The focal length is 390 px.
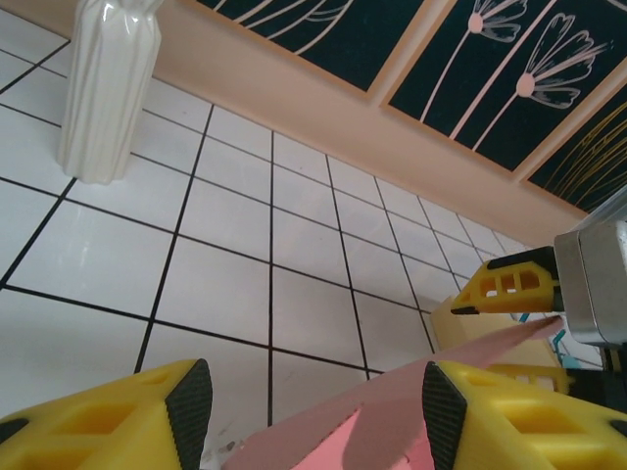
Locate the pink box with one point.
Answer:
[333,431]

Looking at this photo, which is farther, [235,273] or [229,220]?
[229,220]

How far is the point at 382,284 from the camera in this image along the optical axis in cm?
47.8

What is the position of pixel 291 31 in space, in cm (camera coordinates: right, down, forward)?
(-3.0, -30.4, 56.9)

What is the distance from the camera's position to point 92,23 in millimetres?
273

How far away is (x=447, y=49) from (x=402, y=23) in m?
0.086

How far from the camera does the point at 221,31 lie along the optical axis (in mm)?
560

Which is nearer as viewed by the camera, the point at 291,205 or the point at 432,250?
the point at 291,205

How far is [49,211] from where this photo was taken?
12.52 inches

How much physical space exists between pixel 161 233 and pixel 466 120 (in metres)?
0.564

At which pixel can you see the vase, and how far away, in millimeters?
[106, 78], 297 millimeters

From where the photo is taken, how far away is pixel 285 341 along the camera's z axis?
1.130 ft

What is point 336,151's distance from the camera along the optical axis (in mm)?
684

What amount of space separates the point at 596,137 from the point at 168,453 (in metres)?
0.894

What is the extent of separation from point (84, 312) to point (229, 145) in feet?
1.035

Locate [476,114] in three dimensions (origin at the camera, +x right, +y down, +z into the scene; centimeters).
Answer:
(28.9, -21.6, 67.5)

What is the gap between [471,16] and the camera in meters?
0.572

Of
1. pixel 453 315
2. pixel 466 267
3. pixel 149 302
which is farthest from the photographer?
pixel 466 267

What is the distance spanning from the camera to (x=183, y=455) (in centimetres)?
7.8
